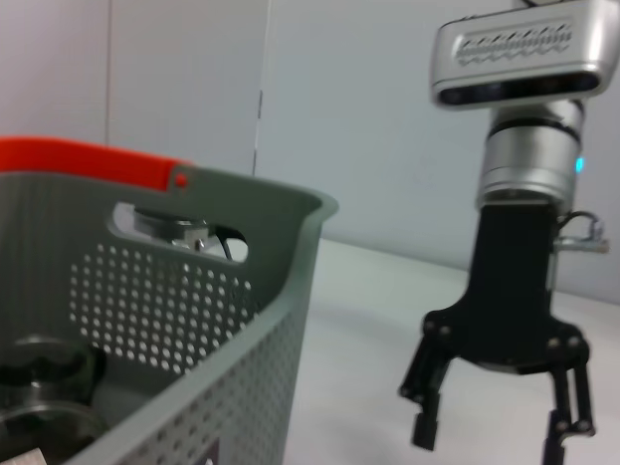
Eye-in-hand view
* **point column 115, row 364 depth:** 463 mm
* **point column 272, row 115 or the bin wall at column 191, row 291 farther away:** point column 272, row 115
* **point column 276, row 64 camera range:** 912 mm
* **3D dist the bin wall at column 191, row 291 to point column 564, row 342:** 244 mm
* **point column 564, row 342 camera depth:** 337 mm
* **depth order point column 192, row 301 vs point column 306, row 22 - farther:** point column 306, row 22
